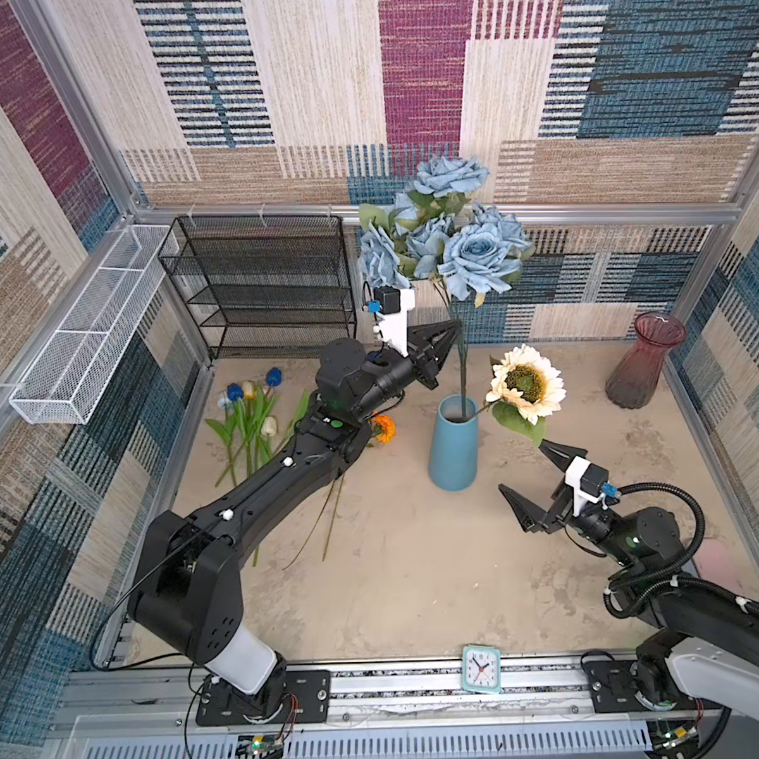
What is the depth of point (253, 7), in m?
0.714
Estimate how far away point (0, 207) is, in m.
0.662
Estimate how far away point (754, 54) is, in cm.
79.1
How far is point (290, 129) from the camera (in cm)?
85.1
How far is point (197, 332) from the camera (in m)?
1.197
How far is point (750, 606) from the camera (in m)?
0.524
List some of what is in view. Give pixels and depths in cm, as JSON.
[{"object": "black wire shelf rack", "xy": [254, 287], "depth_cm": 112.1}, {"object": "aluminium front rail", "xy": [539, 713], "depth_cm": 73.7}, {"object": "red ribbed glass vase", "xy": [633, 384], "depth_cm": 106.9}, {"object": "small teal alarm clock", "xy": [480, 665], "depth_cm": 75.7}, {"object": "tulip bunch with green leaves", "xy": [247, 420], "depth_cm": 106.6}]
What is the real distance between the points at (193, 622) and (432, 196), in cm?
53.6
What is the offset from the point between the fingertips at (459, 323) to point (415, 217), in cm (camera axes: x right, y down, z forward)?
-6.5, -12.6, -8.3
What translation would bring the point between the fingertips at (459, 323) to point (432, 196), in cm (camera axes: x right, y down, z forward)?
-4.2, -14.5, -10.4
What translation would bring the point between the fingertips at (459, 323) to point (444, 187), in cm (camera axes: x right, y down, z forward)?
-2.8, -14.8, -12.3
